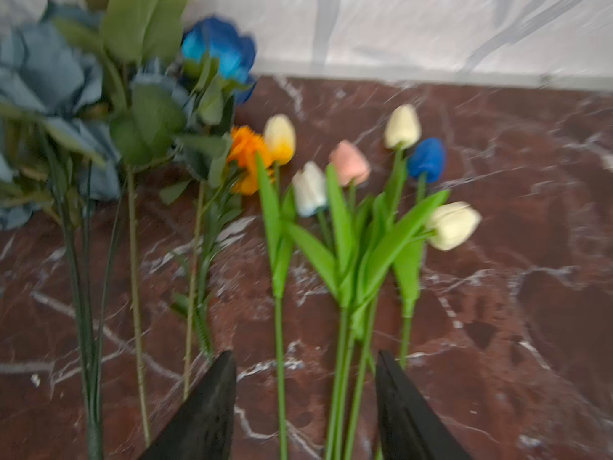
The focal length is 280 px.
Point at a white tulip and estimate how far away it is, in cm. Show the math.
Position in the image: (456, 219)
Edges: (433, 246), (468, 204)
Apparent size = √((468 − 433)² + (246 − 204)²) = 55 px
Actual size ≈ 4.6 cm
Depth = focal length × actual size ÷ apparent size = 280 × 4.6 ÷ 55 = 23.4 cm
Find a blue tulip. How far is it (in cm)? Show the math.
Position in the image: (428, 159)
Edges: (423, 173), (432, 137)
Apparent size = √((432 − 423)² + (173 − 137)²) = 37 px
Actual size ≈ 3.8 cm
Depth = focal length × actual size ÷ apparent size = 280 × 3.8 ÷ 37 = 28.8 cm
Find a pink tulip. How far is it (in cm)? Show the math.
Position in the image: (352, 168)
Edges: (339, 143), (359, 183)
Apparent size = √((359 − 339)² + (183 − 143)²) = 45 px
Actual size ≈ 4.1 cm
Depth = focal length × actual size ÷ apparent size = 280 × 4.1 ÷ 45 = 25.5 cm
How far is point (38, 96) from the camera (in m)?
0.17
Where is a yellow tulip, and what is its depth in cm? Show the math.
Position in the image: (279, 131)
Edges: (272, 116), (289, 160)
Apparent size = √((289 − 272)² + (160 − 116)²) = 47 px
Actual size ≈ 4.3 cm
Depth = focal length × actual size ÷ apparent size = 280 × 4.3 ÷ 47 = 25.6 cm
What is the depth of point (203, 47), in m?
0.24
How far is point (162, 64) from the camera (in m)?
0.22
